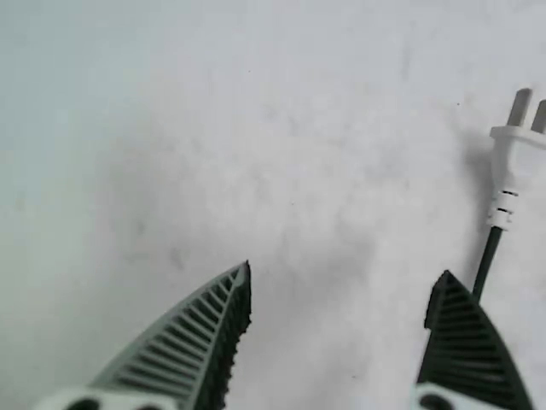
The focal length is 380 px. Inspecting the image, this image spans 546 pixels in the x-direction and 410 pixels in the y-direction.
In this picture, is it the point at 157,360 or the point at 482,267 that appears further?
the point at 482,267

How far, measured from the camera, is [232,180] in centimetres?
18.6

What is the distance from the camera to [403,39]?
186 millimetres

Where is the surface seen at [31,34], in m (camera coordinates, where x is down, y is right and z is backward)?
(-0.108, -0.153, -0.243)

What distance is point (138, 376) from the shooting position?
8.1cm

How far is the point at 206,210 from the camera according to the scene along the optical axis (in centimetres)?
18.5

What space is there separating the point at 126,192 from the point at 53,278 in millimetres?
56

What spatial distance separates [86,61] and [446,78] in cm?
19.7

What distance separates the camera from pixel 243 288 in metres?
0.111

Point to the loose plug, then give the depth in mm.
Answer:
[514,141], 161 mm

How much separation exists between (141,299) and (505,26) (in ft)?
0.690

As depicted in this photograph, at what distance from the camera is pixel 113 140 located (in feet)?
0.684

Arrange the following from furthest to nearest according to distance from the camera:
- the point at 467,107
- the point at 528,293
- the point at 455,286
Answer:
the point at 467,107
the point at 528,293
the point at 455,286

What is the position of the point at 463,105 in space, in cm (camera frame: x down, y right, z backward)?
(-4.4, 8.4, -17.1)

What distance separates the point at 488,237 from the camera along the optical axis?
0.153 meters

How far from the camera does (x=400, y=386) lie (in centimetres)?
14.7

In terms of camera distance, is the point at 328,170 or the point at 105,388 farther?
the point at 328,170

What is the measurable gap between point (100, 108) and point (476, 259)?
20.2cm
